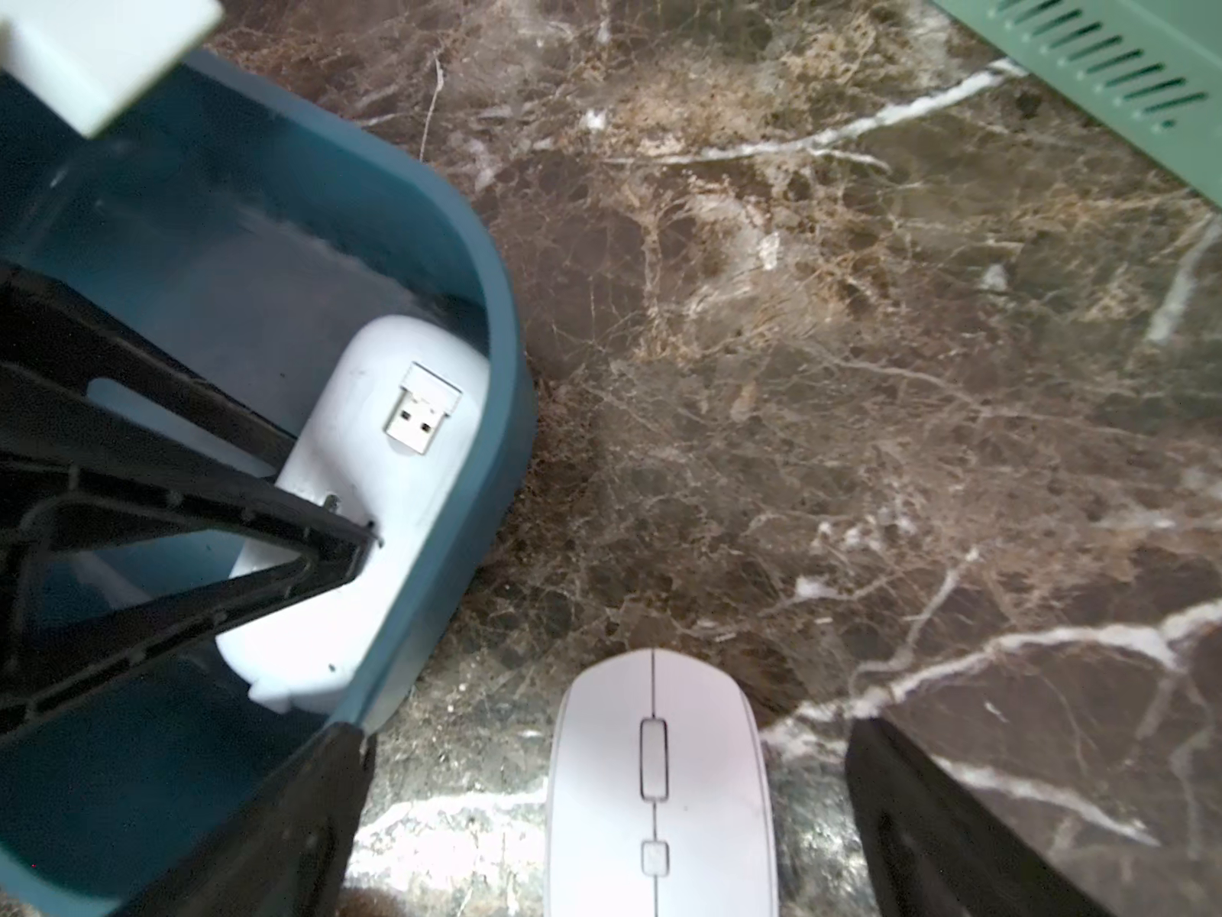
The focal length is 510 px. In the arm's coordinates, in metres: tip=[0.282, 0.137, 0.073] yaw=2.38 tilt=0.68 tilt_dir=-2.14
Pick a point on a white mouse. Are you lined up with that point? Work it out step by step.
White mouse: pixel (380, 475)
Where the gripper would land if lowered straight down: (628, 698)
Offset right in the image ≈ -0.069 m
Offset up in the image ≈ 0.056 m
Image right, in the arm's axes = (cos(yaw), sin(yaw)) = (cos(2.38), sin(2.38)) = (-0.724, 0.690)
Image up, in the arm's axes = (-sin(yaw), cos(yaw)) = (-0.690, -0.724)
Move = offset right · image right + offset up · image up = -0.069 · (-0.724, 0.690) + 0.056 · (-0.690, -0.724) = (0.011, -0.088) m
New position = tip + move = (0.282, 0.137) + (0.011, -0.088) = (0.293, 0.049) m
Length of the move = √(0.011² + (-0.088)²) = 0.089 m
Lined up (within 0.02 m)? 0.089 ≥ 0.02, so no
